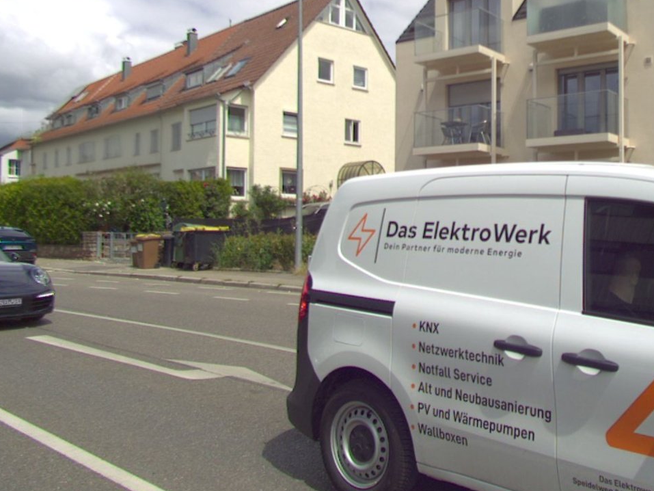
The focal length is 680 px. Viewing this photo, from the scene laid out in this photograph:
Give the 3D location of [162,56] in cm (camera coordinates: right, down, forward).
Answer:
(-1208, -1386, 5344)

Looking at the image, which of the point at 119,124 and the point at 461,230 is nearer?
the point at 461,230

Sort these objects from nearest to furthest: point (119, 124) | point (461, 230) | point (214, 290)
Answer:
1. point (461, 230)
2. point (214, 290)
3. point (119, 124)

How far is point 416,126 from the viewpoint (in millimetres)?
22036

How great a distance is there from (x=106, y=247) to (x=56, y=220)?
324cm

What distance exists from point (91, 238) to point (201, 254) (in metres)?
7.92

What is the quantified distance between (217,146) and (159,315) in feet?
71.4

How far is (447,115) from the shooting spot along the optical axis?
69.9ft

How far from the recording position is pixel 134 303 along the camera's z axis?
1379cm

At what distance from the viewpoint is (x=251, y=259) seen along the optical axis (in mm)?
20713

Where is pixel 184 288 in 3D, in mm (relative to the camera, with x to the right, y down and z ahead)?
(-3331, 982, 17340)

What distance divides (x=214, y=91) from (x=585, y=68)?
21.5 m

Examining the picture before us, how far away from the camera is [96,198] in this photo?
1122 inches

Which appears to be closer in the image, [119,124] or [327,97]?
[327,97]

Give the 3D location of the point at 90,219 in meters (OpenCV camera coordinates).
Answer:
(-9.04, -1.07, 28.68)

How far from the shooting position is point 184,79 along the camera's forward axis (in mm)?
42406

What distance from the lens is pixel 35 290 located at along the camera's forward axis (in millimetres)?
10957

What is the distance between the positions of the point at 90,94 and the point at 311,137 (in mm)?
33718

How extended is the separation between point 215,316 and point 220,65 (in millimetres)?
29904

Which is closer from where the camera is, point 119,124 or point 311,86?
point 311,86

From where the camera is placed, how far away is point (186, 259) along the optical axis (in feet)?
72.1

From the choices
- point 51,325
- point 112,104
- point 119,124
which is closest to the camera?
point 51,325

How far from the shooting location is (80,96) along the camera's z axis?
6461 cm
